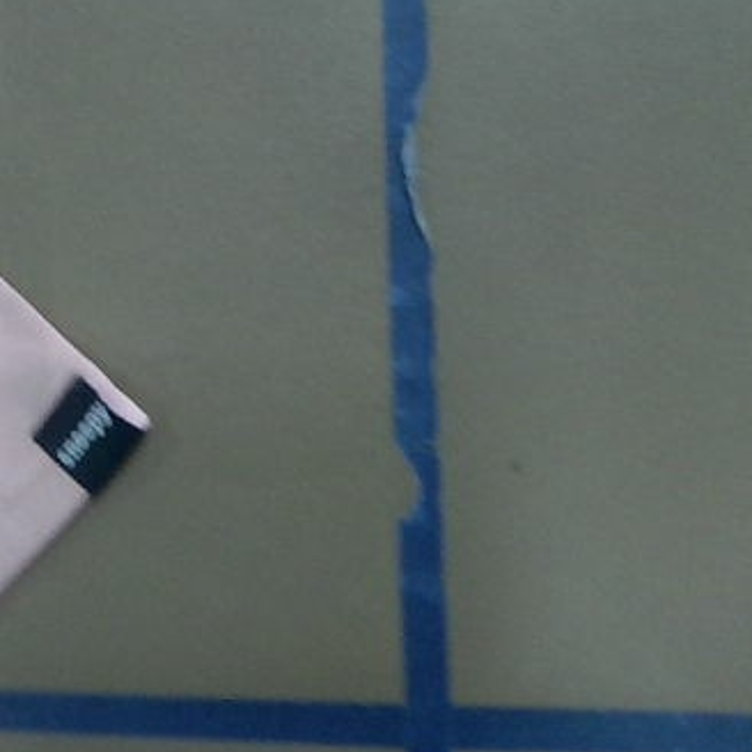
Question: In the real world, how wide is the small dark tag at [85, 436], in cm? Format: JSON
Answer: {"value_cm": 2.0}

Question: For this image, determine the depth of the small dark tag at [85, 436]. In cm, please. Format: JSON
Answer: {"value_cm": 24.7}

